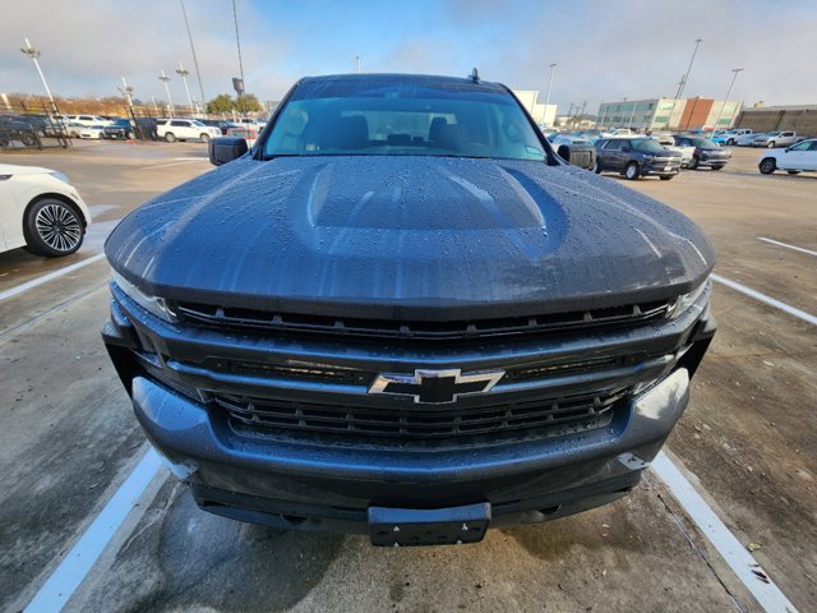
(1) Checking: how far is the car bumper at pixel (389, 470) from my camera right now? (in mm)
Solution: 1626 millimetres
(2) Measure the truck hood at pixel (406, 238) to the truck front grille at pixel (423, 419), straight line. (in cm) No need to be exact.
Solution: 59 centimetres
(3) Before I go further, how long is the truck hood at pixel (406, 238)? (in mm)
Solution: 1995 millimetres
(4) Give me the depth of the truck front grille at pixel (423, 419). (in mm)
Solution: 1651 millimetres
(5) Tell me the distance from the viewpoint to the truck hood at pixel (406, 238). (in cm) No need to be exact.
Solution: 161 centimetres
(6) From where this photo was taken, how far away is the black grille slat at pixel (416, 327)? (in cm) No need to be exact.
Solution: 153 centimetres
